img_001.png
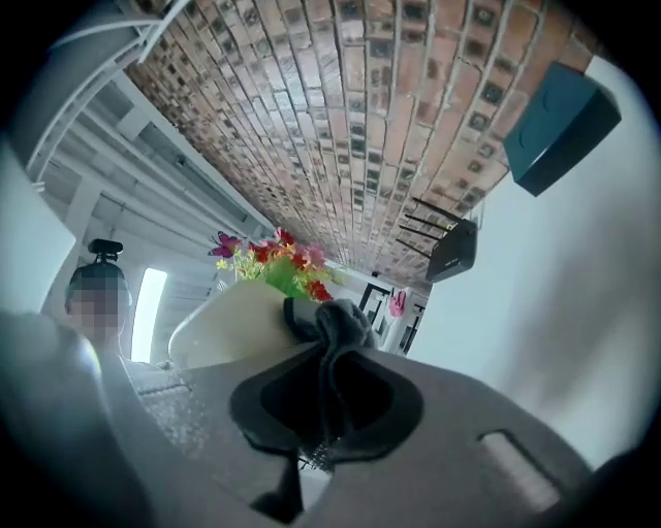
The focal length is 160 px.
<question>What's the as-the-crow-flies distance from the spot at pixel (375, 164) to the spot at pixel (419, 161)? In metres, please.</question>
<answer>0.153 metres.</answer>
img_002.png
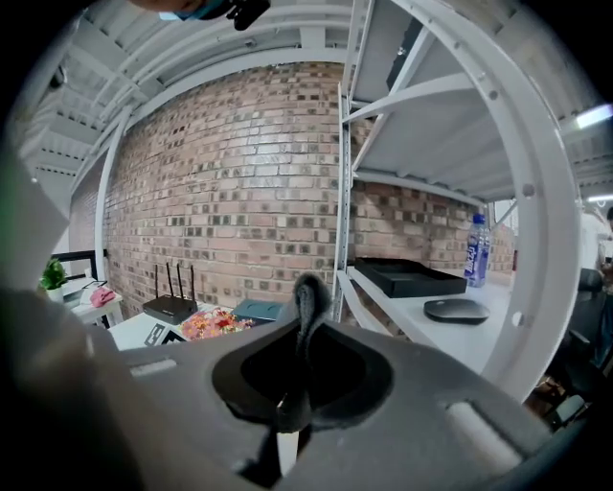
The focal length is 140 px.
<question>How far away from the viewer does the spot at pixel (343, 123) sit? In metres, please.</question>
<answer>0.522 metres.</answer>
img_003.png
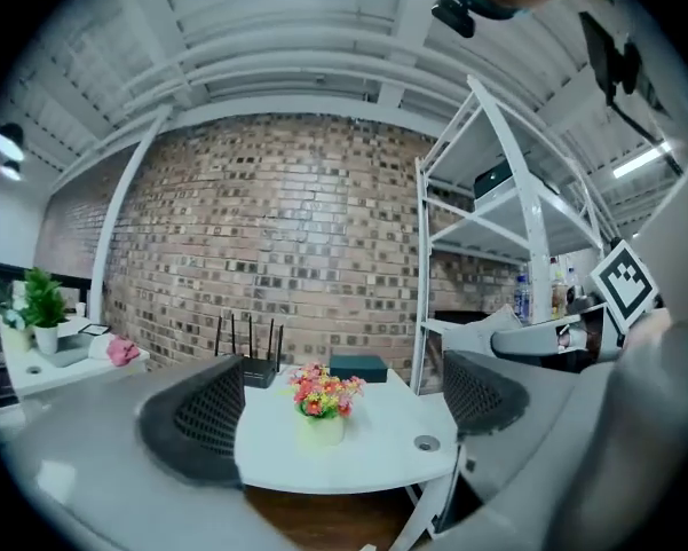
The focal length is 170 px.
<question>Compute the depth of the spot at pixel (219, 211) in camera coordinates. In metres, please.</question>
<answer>0.811 metres.</answer>
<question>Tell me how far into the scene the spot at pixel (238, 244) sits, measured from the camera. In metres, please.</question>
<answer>0.802 metres.</answer>
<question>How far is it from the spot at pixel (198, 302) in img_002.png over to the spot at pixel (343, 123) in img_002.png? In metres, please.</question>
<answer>1.155 metres.</answer>
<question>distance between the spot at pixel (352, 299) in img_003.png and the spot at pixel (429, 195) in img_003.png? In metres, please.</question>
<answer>0.795 metres.</answer>
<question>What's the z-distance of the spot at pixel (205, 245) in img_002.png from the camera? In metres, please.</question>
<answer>0.657 metres.</answer>
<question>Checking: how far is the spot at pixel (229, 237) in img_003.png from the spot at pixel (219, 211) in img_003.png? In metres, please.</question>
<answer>0.185 metres.</answer>
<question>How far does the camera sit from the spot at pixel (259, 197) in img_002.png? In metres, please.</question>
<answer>0.630 metres.</answer>
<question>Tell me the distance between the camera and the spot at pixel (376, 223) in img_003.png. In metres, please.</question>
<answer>0.883 metres.</answer>
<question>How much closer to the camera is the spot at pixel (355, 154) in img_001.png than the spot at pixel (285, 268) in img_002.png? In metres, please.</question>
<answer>0.172 metres.</answer>
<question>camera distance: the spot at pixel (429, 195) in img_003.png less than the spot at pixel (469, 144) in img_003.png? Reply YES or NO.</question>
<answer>NO.</answer>
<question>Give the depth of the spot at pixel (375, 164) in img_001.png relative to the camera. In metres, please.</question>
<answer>0.481 metres.</answer>
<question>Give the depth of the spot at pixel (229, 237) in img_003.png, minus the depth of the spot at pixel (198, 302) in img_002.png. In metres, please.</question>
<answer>0.139 metres.</answer>
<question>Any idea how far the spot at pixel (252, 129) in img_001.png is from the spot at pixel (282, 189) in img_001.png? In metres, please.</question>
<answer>0.435 metres.</answer>
